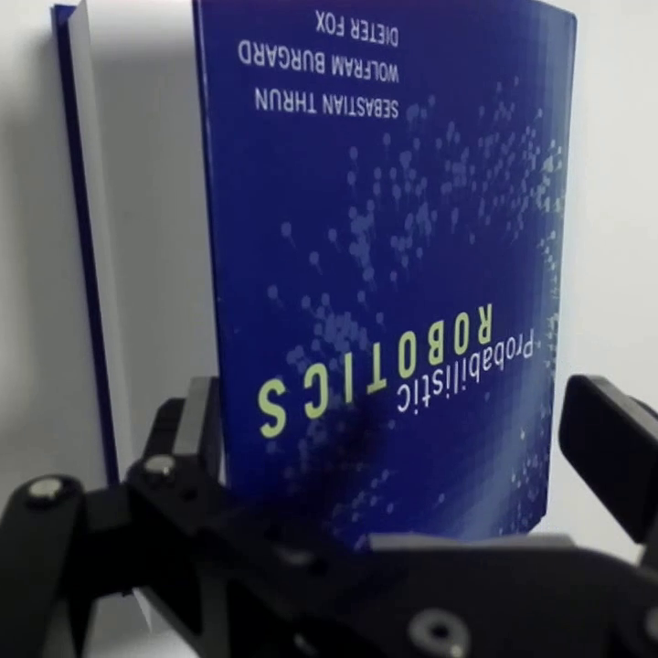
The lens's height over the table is 0.24 metres.
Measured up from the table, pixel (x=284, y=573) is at 0.17 metres.
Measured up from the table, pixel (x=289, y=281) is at 0.09 metres.
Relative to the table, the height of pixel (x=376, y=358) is 0.08 metres.
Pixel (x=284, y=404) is 0.09 metres above the table.
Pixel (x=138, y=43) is 0.00 metres above the table.
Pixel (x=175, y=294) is 0.00 metres above the table.
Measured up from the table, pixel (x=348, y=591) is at 0.18 metres.
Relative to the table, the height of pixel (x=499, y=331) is 0.06 metres.
